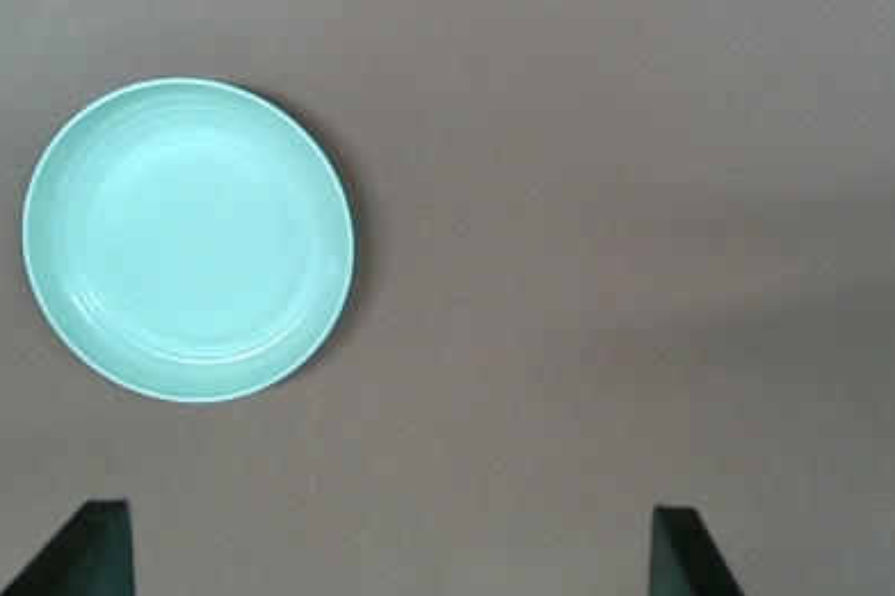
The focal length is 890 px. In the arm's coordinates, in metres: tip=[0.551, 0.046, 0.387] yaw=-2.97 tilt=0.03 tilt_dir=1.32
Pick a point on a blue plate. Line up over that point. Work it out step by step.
Blue plate: at (186, 224)
Going straight down, the gripper lands at: (441, 213)
Offset right in the image ≈ -0.158 m
Offset up in the image ≈ -0.005 m
Image right, in the arm's axes = (cos(yaw), sin(yaw)) = (cos(-2.97), sin(-2.97)) = (-0.985, -0.171)
Image up, in the arm's axes = (-sin(yaw), cos(yaw)) = (0.171, -0.985)
Move = offset right × image right + offset up × image up = -0.158 × (-0.985, -0.171) + (-0.005) × (0.171, -0.985) = (0.155, 0.032) m
Goal = tip + move = (0.551, 0.046) + (0.155, 0.032) = (0.706, 0.078) m
Length of the move = √(0.155² + 0.032²) = 0.158 m
Lined up to begin with (within 0.02 m)? 0.158 ≥ 0.02, so no
